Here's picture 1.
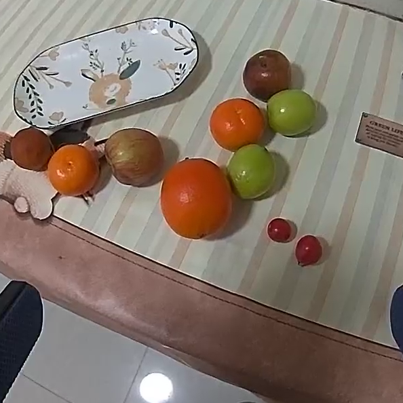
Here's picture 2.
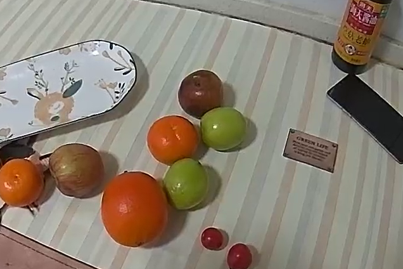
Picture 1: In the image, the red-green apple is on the left.
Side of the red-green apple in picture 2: left.
